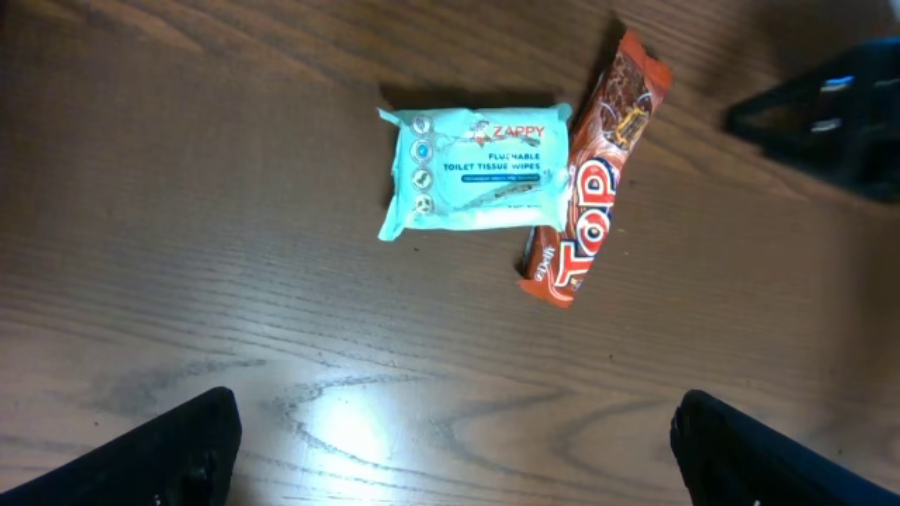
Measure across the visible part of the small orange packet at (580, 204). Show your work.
Actual size ≈ 17.5 cm
Edge pixels: (541, 299), (645, 51)
Size in pixels = sqrt((645 - 541)^2 + (299 - 51)^2) = 269 px
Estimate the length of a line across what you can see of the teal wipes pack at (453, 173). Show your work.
Actual size ≈ 10.8 cm
Edge pixels: (392, 175), (565, 170)
Size in pixels = sqrt((565 - 392)^2 + (175 - 170)^2) = 173 px
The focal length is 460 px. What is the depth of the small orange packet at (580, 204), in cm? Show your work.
Distance = focal length * actual size / size in pixels = 460 * 17.5 / 269 = 29.9 cm
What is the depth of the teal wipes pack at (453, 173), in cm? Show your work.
Distance = focal length * actual size / size in pixels = 460 * 10.8 / 173 = 28.7 cm
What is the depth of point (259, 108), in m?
0.271
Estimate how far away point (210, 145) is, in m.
0.269
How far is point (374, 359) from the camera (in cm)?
31.3
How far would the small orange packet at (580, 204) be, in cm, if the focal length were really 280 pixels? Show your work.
Distance = focal length * actual size / size in pixels = 280 * 17.5 / 269 = 18.2 cm
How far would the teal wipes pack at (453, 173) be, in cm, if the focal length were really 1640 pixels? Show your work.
Distance = focal length * actual size / size in pixels = 1640 * 10.8 / 173 = 102.4 cm
